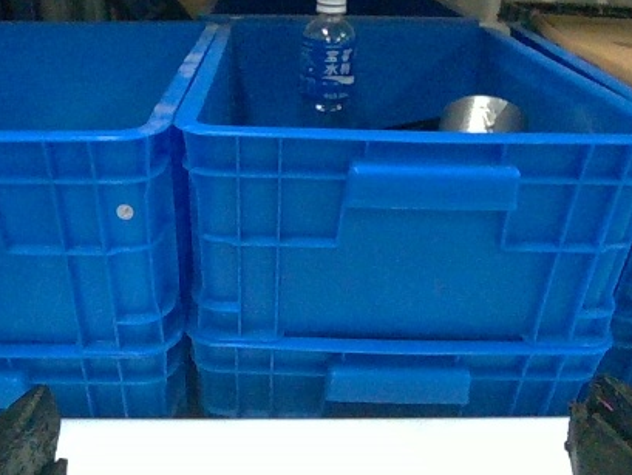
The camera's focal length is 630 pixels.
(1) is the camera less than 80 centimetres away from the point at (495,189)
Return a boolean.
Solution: True
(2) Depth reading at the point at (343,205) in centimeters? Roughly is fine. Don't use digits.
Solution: Thirty-eight centimetres
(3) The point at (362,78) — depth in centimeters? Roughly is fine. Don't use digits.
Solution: Seventy-five centimetres
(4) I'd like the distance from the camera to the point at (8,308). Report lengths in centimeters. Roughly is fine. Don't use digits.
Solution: Thirty-nine centimetres
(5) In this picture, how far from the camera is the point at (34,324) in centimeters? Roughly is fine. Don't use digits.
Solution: Forty centimetres
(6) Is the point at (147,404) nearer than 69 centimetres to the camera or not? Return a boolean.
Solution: True
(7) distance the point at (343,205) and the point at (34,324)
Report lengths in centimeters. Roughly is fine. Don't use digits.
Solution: Twenty-two centimetres
